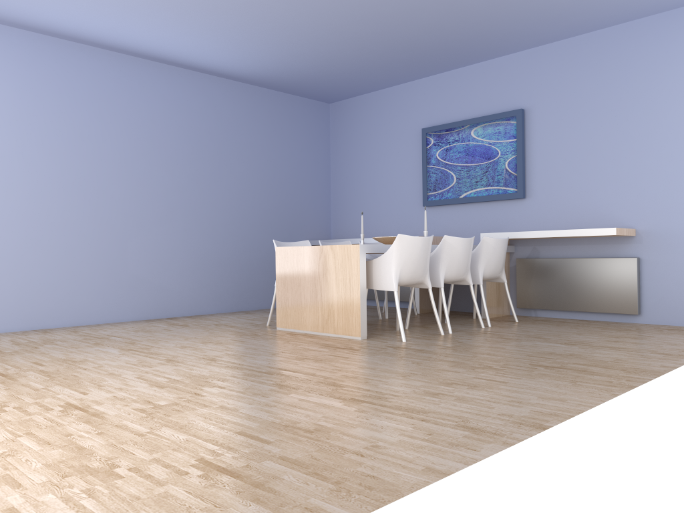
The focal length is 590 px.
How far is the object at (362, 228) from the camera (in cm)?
575.2
